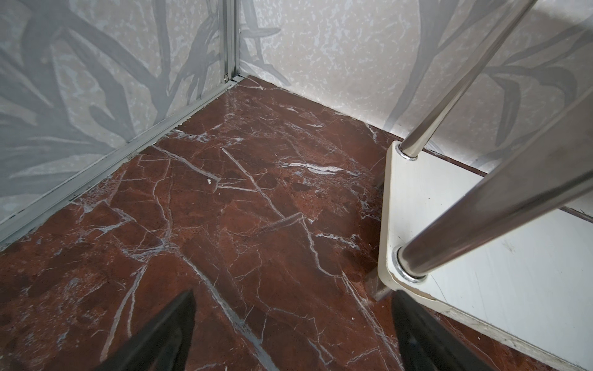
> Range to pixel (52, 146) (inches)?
9.9 in
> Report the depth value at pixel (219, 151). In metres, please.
0.303 m
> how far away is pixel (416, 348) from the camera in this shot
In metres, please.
0.076 m
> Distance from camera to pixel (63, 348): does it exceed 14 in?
no
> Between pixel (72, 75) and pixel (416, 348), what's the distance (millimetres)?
392 mm
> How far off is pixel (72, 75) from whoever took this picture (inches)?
9.6 in
